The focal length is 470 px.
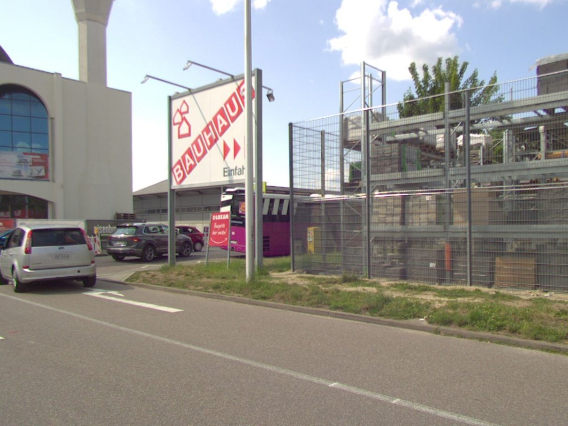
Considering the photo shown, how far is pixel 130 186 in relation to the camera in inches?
1489

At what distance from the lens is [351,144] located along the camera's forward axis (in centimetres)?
1376

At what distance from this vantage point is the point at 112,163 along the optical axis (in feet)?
121

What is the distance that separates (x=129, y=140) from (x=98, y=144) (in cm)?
270

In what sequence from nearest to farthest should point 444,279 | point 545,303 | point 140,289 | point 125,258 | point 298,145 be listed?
1. point 545,303
2. point 444,279
3. point 140,289
4. point 298,145
5. point 125,258

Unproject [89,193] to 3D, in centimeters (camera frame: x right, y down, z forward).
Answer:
(-1400, -132, 3496)

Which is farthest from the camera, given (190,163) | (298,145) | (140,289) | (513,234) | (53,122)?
(53,122)

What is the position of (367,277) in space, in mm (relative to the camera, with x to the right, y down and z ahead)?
(1992, 1486, 10901)

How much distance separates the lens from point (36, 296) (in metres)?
10.8

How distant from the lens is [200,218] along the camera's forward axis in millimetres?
46851

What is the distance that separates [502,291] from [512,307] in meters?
1.73

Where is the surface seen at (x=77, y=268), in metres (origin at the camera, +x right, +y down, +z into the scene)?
(-4.81, 1.27, 11.31)

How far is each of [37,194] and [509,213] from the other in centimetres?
3154

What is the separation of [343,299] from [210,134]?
722 cm

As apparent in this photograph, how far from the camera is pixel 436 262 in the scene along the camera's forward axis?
10.4m

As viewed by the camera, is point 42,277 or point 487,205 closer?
point 487,205

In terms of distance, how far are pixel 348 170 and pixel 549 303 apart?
7.34 meters

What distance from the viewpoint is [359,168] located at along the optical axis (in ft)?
44.8

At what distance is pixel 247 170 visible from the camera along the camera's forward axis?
10665mm

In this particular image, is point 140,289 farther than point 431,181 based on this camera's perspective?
Yes

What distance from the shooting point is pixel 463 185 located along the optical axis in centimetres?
1114

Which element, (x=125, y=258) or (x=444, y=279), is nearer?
(x=444, y=279)

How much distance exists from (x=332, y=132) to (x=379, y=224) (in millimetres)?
2562
